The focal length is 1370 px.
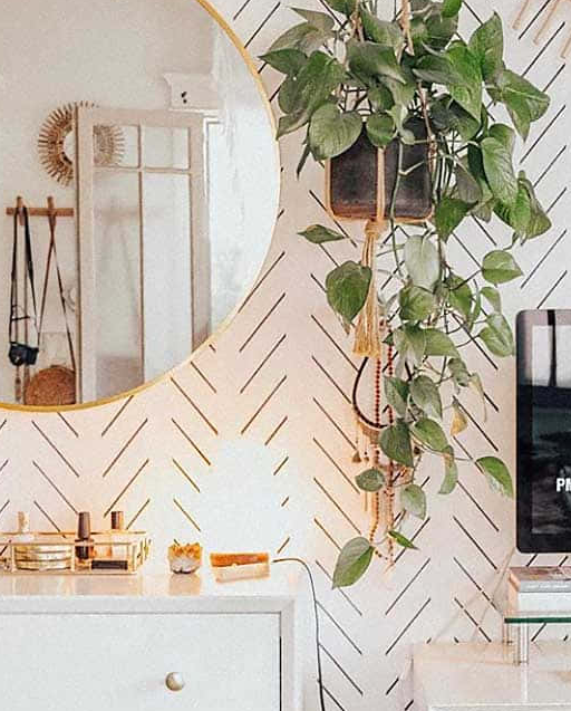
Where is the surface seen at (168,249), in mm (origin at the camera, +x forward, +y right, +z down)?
(2761, -230, -208)

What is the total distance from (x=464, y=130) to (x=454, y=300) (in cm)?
30

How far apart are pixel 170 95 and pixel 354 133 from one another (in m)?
0.56

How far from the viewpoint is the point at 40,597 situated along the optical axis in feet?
7.68

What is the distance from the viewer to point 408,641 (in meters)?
2.77

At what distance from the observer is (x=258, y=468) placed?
2773 millimetres

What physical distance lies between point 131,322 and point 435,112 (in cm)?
76

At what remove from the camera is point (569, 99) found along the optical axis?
2.77 meters

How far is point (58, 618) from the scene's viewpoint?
234 centimetres

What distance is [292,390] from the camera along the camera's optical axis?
2777 millimetres

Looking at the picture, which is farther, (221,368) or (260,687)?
(221,368)

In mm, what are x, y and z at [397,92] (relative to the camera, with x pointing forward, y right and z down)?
(2332, 190, -442)

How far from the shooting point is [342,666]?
2777 millimetres

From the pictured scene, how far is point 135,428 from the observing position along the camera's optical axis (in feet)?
9.17

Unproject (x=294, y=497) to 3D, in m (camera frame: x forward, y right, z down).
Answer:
(2.77, 0.02, 0.29)

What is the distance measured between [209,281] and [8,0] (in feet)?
2.21

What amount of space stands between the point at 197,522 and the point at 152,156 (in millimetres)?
734

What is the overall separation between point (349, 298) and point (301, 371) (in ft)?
1.25

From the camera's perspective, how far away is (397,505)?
271 centimetres

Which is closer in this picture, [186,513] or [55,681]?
[55,681]

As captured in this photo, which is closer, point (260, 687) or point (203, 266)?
point (260, 687)
